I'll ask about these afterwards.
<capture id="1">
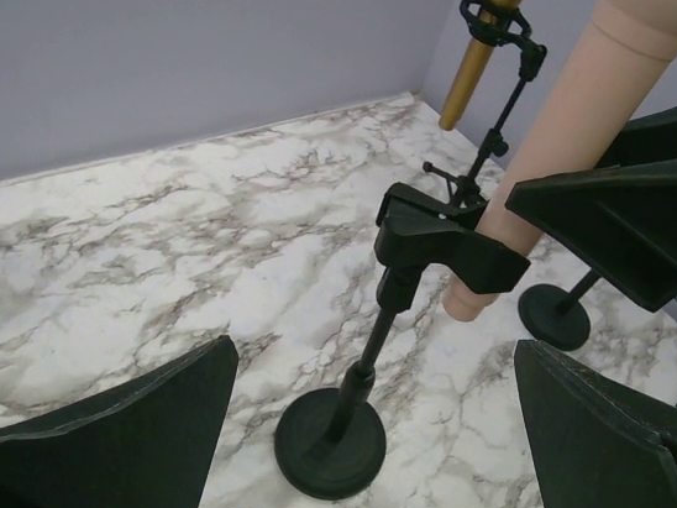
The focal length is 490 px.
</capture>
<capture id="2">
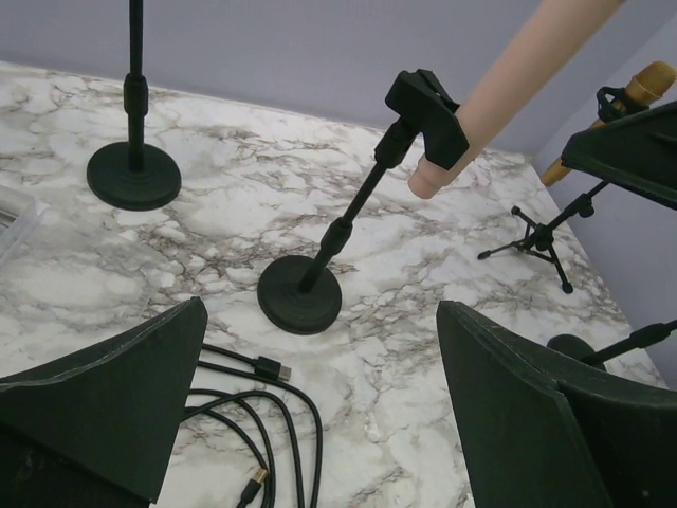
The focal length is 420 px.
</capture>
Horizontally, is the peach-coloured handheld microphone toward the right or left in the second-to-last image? Right
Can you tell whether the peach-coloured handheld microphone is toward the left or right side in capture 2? Right
